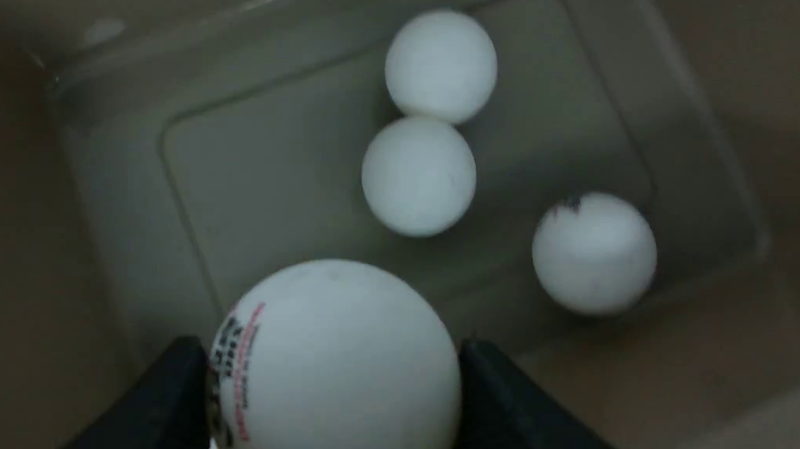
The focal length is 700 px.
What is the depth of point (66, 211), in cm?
24.7
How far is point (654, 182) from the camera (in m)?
0.281
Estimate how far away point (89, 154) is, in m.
0.269
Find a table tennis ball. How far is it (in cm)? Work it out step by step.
Location: (333, 408)
Edges: (211, 374), (459, 374)
Size in pixels = 459 - 211 = 248 px
Physical size: about 3.7 cm
Distance = focal length * physical size / size in pixels = 700 * 3.7 / 248 = 10.4 cm
